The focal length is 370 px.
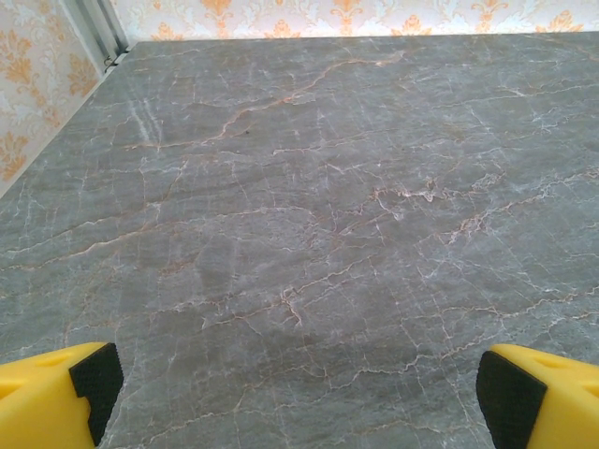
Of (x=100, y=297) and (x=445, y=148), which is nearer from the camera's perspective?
(x=100, y=297)

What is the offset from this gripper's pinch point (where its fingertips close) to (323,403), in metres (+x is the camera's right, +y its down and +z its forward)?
(0.011, 0.043, 0.065)

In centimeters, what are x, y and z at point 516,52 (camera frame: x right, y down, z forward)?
(19.6, -15.3, 32.2)

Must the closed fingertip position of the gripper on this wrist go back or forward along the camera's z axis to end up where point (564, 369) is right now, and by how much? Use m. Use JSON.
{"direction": "back", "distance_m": 0.019}

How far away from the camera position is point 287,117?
11.52 inches

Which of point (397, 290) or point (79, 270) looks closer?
point (397, 290)

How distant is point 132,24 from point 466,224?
43.5cm

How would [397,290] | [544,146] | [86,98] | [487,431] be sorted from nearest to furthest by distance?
[487,431], [397,290], [544,146], [86,98]

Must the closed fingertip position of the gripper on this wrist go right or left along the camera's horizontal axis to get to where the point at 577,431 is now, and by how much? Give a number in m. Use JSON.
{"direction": "right", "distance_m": 0.048}

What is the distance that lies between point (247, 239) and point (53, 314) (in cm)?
11.3

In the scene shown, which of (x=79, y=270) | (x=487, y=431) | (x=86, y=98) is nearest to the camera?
(x=487, y=431)

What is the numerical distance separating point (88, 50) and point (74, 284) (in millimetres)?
340

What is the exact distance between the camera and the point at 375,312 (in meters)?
0.182

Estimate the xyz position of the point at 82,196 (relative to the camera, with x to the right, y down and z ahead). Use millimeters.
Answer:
(-149, -20, 257)

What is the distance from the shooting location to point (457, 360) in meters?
0.164

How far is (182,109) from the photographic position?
0.314 metres

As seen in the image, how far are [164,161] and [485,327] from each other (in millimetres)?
233

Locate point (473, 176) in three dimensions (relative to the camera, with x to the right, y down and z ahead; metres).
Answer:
(0.114, -0.031, 0.234)

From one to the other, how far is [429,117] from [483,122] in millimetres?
38

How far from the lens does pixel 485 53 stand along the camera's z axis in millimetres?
326

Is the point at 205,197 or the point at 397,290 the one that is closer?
the point at 397,290

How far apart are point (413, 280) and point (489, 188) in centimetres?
8.5

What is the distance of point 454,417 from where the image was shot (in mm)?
150

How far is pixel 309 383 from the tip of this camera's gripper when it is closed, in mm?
80

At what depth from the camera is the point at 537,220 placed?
0.208 m

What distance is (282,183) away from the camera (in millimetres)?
246

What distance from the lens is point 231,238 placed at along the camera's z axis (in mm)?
221
